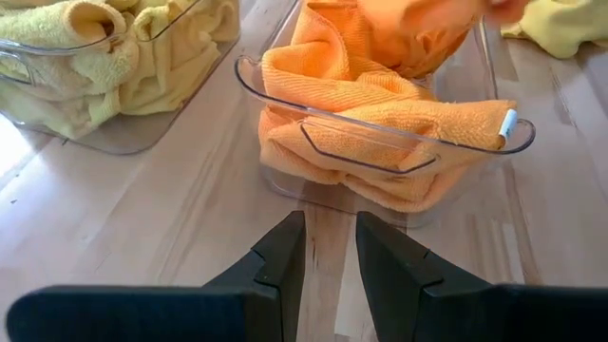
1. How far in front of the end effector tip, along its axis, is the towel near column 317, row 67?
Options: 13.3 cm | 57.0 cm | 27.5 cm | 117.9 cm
13.3 cm
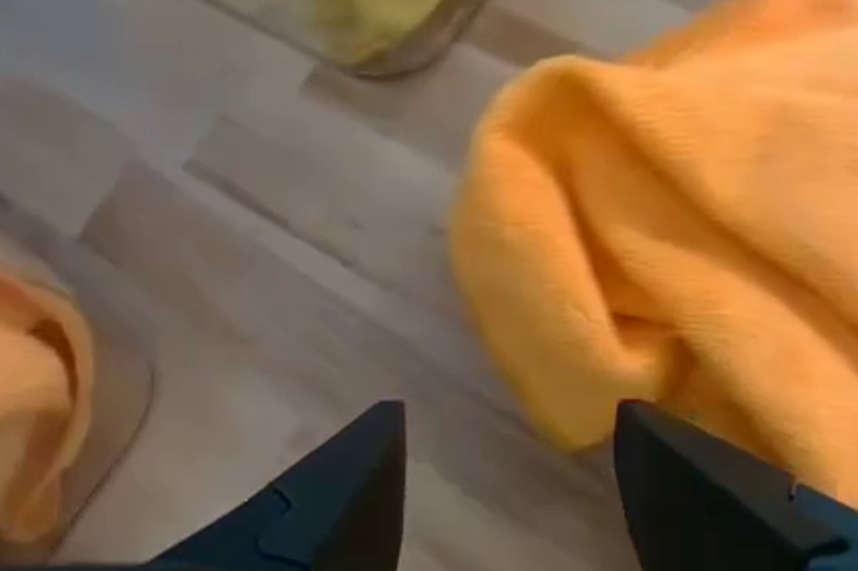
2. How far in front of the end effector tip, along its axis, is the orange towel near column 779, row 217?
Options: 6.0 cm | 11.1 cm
6.0 cm
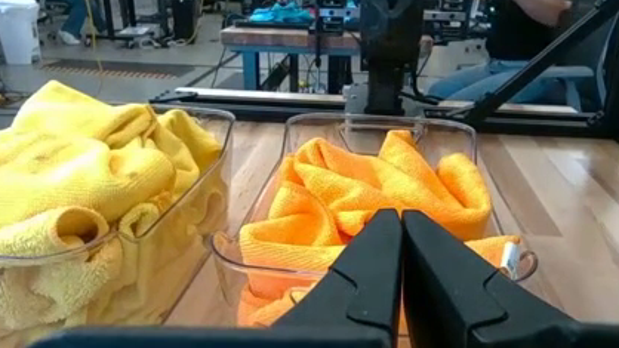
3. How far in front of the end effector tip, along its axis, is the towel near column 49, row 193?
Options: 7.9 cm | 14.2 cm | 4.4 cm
14.2 cm
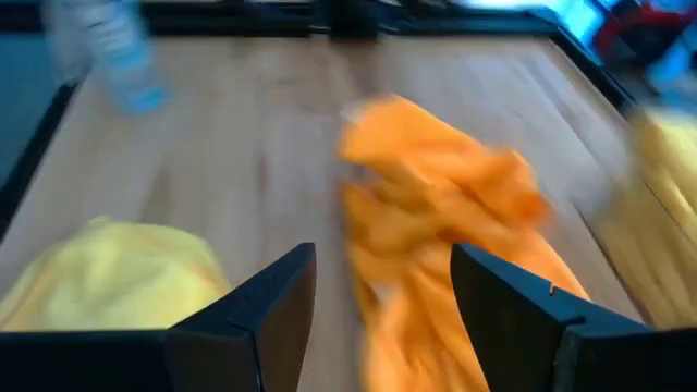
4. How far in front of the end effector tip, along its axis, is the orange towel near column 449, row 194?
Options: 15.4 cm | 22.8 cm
15.4 cm
